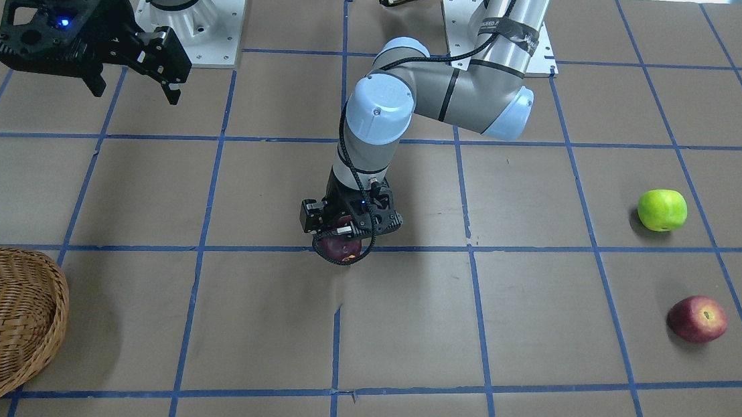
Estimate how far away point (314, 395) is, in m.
0.73
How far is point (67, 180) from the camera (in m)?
0.89
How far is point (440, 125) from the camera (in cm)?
99.8
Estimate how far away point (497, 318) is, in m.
0.80
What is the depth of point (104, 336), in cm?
76.3
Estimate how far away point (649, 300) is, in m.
0.83
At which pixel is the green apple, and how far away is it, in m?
(661, 211), 0.846 m
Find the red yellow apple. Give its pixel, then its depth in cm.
(698, 319), 75.9 cm
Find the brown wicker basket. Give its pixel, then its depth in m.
(8, 306), 0.757 m
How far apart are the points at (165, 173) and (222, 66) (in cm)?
28.7
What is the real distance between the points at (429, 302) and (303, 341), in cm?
22.4
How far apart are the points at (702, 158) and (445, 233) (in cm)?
58.7
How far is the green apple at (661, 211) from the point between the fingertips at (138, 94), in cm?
86.7
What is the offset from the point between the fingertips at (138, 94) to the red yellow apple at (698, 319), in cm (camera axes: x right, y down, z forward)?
81.3, 33.1, 19.1
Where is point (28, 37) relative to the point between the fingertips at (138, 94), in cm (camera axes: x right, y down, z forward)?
-0.2, -1.6, -17.7
